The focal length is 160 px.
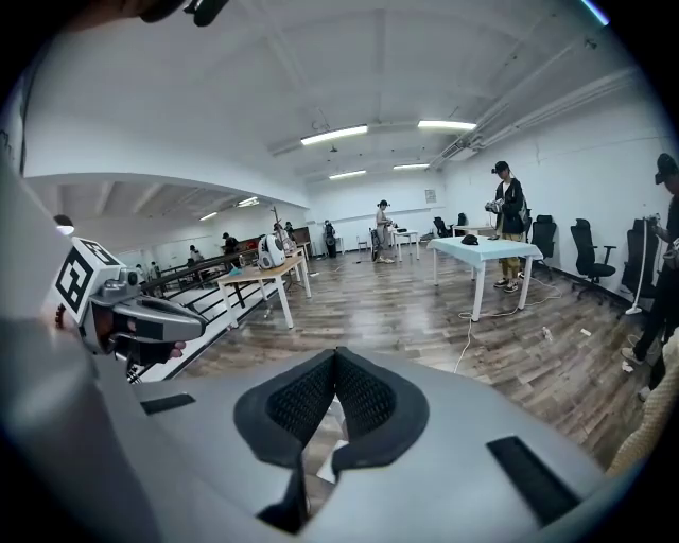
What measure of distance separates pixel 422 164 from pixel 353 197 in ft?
10.366

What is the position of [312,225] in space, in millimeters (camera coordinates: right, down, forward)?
(-1103, -1918, 7024)

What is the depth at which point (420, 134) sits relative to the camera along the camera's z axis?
12.118 ft

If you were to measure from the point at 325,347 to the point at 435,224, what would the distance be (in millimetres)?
6872

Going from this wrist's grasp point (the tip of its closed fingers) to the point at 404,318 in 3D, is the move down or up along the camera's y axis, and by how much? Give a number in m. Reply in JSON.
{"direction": "down", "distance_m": 0.556}

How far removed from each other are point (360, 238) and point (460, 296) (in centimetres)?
558.8

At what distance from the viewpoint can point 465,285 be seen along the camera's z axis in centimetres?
224.3

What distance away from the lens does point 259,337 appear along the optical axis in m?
1.782

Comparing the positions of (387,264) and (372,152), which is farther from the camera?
(372,152)

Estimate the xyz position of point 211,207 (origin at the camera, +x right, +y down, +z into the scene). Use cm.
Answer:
(-529.8, -256.4, 551.4)

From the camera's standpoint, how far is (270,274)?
180.9cm

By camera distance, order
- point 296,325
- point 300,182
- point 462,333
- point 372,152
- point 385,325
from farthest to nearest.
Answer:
1. point 300,182
2. point 372,152
3. point 296,325
4. point 385,325
5. point 462,333

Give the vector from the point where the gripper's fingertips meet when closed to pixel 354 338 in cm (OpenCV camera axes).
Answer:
(19.5, 69.2, 148.1)

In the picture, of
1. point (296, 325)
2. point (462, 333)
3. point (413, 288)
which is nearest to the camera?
point (462, 333)

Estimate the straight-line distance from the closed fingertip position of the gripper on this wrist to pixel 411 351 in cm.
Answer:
151.5

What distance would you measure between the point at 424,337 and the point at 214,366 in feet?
7.142

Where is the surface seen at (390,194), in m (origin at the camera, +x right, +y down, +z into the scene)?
(2.438, -3.311, 6.649)

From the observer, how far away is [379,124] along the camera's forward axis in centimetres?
313.3

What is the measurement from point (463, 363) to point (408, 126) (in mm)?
5090

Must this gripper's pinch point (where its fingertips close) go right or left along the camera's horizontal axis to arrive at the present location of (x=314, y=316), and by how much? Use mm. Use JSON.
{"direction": "left", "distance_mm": 307}

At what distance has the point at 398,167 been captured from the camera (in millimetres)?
5043

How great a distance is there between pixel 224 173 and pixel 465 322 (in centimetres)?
400.3

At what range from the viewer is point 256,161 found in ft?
9.936

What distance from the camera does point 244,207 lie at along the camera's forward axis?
6244 mm

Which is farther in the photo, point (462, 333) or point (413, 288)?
point (413, 288)

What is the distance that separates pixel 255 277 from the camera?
1791 millimetres

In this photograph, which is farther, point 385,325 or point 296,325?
point 296,325
